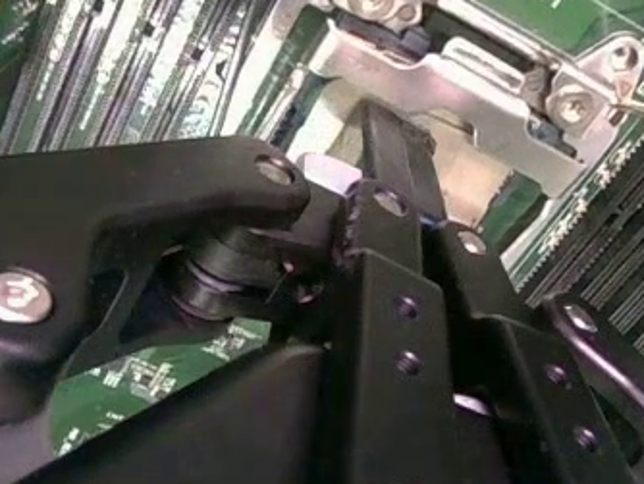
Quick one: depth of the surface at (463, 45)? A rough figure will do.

6 inches.

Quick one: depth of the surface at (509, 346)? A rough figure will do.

4 inches.

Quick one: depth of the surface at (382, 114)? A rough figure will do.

6 inches.

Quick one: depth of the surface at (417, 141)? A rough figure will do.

6 inches.

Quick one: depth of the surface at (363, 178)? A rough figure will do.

5 inches.

